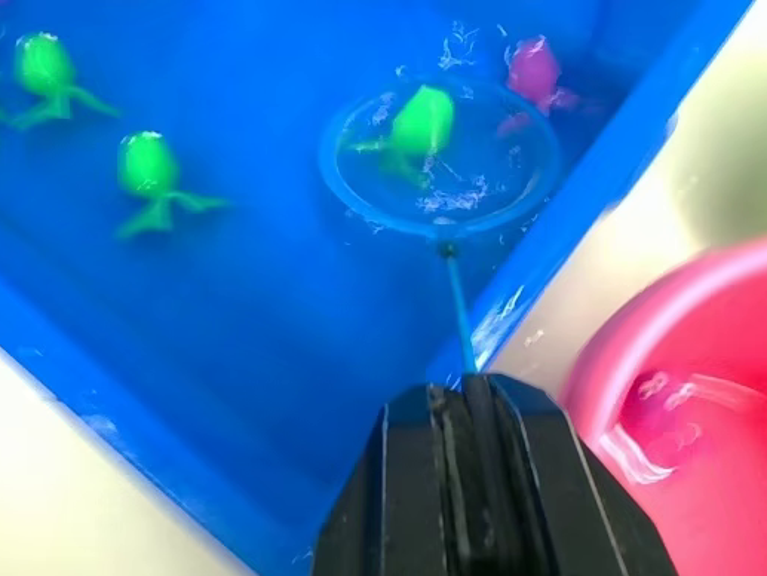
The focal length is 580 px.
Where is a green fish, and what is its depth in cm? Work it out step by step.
Position in the image: (422, 116)
Opposite edges: (387, 169), (428, 87)
Size in pixels = sqrt((428 - 387)**2 + (169 - 87)**2) = 92 px
Actual size ~ 3.0 cm
Depth = focal length * actual size / size in pixels = 580 * 3.0 / 92 = 18.9 cm
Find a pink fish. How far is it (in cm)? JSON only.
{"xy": [534, 64], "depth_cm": 20.7}
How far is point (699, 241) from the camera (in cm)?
20.8
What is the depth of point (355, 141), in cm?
20.4
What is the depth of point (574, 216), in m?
0.134
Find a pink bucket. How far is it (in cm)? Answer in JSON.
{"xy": [752, 489], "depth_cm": 18.2}
